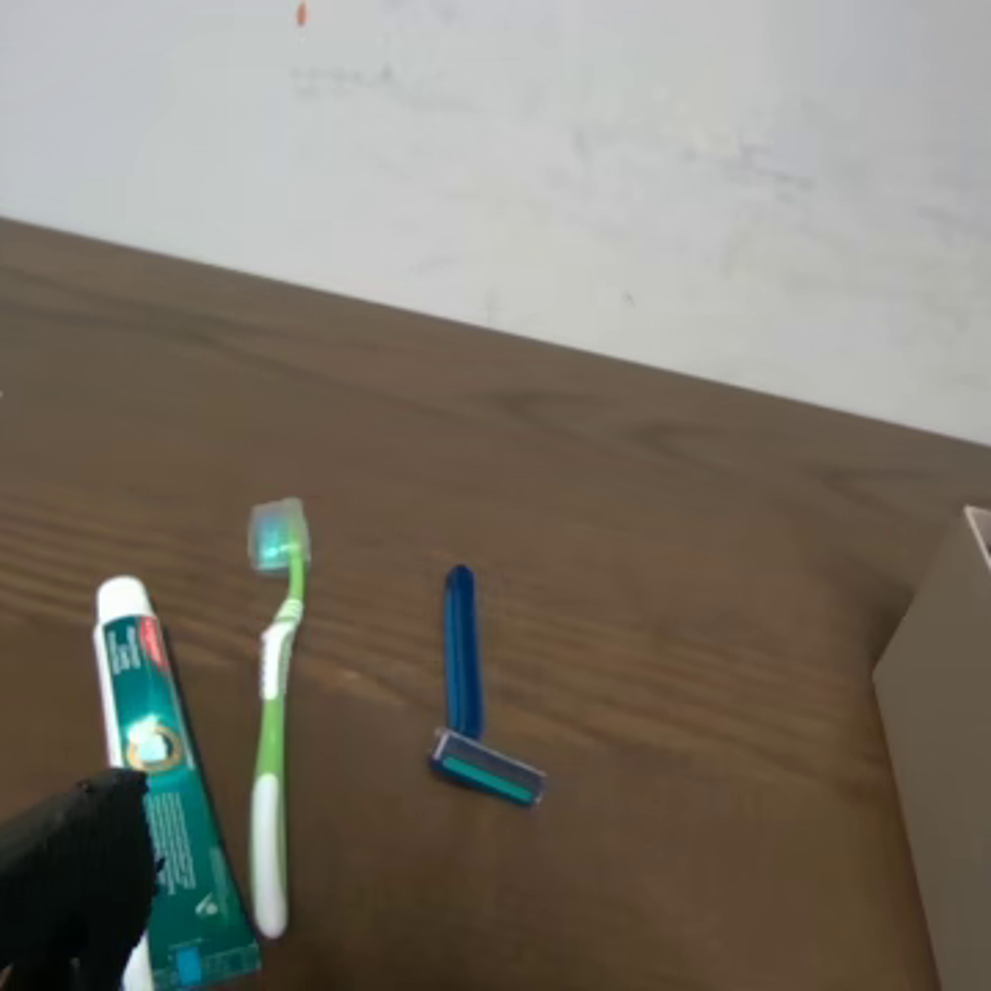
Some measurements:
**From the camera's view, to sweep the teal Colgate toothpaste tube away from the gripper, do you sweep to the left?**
yes

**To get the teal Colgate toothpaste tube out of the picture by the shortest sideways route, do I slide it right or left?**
left

